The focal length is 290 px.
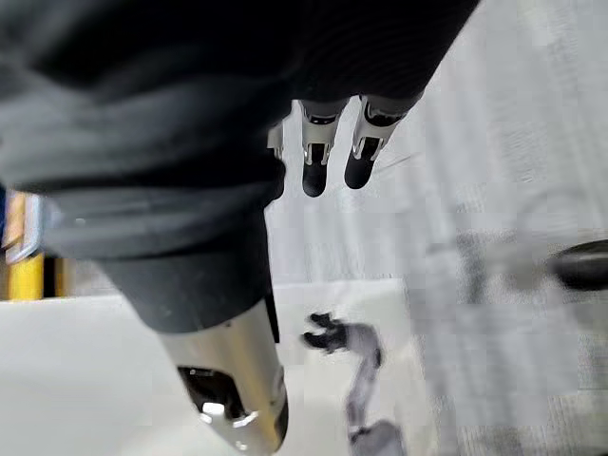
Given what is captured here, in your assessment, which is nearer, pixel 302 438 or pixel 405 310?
pixel 302 438

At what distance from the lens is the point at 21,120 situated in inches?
1.75

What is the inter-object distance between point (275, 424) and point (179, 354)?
0.146 feet

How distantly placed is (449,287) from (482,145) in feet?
0.859

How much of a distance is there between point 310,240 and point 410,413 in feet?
1.390

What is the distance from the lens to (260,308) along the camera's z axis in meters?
0.073

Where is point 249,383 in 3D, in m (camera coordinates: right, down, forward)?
(-0.013, 0.038, 0.078)

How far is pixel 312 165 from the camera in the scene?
0.185 metres

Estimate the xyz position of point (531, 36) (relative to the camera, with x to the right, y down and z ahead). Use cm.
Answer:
(39.2, -33.9, 47.7)

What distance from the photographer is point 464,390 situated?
52.3 cm

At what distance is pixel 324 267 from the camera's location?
28.60 inches

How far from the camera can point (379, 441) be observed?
38.7 cm

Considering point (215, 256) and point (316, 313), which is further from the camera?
point (316, 313)

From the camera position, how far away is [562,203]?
0.450m

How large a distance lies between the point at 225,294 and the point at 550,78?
25.27 inches

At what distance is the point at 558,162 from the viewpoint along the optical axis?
1.490 feet

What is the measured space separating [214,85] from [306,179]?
0.500ft

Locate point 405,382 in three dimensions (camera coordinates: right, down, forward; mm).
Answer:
(189, 248, 506)

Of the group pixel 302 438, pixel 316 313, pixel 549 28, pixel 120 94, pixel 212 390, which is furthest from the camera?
pixel 549 28

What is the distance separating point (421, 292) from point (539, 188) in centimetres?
25.9

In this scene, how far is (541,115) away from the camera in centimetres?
46.6

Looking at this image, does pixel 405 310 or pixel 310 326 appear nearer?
pixel 310 326

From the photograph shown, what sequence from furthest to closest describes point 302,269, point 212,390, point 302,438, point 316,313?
1. point 302,269
2. point 316,313
3. point 302,438
4. point 212,390
